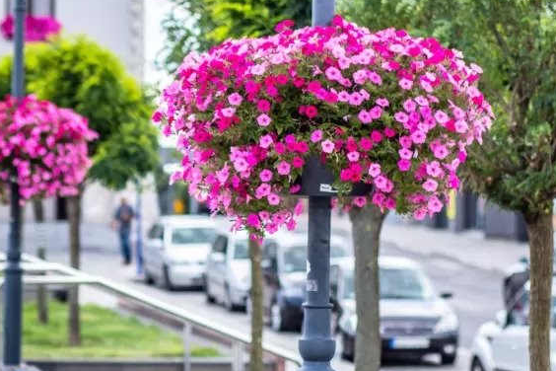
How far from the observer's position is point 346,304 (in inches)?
1095

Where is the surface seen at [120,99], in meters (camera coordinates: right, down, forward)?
(-2.30, -1.26, 28.18)

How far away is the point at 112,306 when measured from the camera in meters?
35.1

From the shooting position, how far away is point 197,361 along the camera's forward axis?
21.0 metres

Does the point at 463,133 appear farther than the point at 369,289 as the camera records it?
No

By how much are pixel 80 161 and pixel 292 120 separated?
32.0ft

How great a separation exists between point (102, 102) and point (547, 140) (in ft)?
56.1

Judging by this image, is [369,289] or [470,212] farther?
[470,212]

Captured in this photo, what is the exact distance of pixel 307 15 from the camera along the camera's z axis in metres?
14.4

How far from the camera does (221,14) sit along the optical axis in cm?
1458

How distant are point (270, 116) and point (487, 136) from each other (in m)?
3.34

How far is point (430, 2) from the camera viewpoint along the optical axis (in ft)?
38.4

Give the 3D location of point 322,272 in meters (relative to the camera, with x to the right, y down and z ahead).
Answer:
(0.20, 0.38, 8.50)

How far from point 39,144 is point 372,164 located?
386 inches

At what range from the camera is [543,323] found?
1162 cm

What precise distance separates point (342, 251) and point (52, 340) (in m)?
13.1

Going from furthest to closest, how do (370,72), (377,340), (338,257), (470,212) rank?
1. (470,212)
2. (338,257)
3. (377,340)
4. (370,72)

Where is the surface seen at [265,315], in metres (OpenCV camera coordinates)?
(-0.22, 2.28, 34.08)

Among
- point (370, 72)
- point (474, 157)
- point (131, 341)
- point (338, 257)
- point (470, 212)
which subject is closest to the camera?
point (370, 72)

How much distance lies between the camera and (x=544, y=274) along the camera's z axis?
11.6 metres

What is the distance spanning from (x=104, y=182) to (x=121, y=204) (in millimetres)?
23025

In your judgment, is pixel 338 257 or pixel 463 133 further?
pixel 338 257

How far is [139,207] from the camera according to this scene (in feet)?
159
